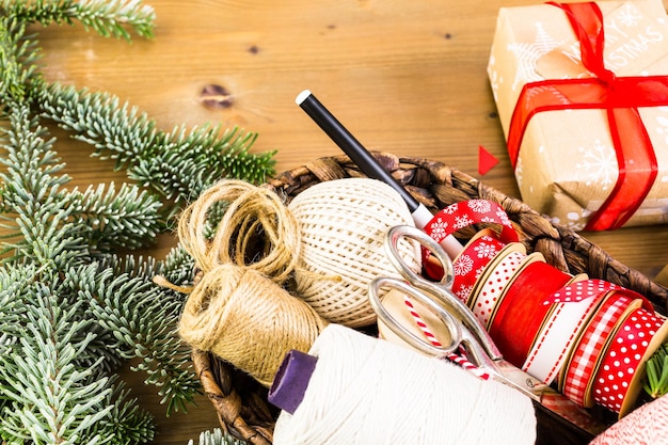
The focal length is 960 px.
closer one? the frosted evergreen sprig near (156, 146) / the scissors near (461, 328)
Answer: scissors
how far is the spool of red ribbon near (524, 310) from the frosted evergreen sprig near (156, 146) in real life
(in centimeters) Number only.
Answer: 23.9
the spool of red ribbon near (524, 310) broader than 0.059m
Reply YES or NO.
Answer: NO
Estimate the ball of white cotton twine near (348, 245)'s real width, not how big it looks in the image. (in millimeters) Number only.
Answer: 76
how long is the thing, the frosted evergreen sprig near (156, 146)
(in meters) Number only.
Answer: 0.143
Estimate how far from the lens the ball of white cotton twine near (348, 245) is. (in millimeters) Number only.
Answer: 489
